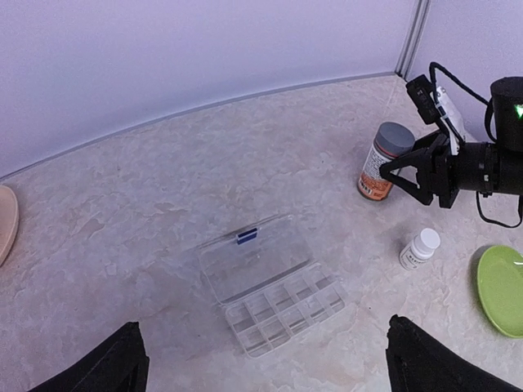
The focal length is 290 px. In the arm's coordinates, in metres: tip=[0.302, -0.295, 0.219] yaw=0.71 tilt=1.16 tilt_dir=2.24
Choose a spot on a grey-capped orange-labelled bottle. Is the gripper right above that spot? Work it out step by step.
Grey-capped orange-labelled bottle: at (378, 159)
Going straight down, the gripper lands at: (251, 379)
Offset right in the image ≈ 0.159 m
Offset up in the image ≈ 0.236 m
Image right, in the arm's axes = (cos(yaw), sin(yaw)) = (cos(0.71), sin(0.71)) = (0.758, 0.652)
Image up, in the arm's axes = (-sin(yaw), cos(yaw)) = (-0.652, 0.758)
Move = offset right × image right + offset up × image up = 0.159 × (0.758, 0.652) + 0.236 × (-0.652, 0.758) = (-0.033, 0.283) m
Target = tip + move = (0.302, -0.295) + (-0.033, 0.283) = (0.269, -0.012) m
Length of the move = √((-0.033)² + 0.283²) = 0.285 m
Lined up (within 0.02 m)? 0.285 ≥ 0.02, so no
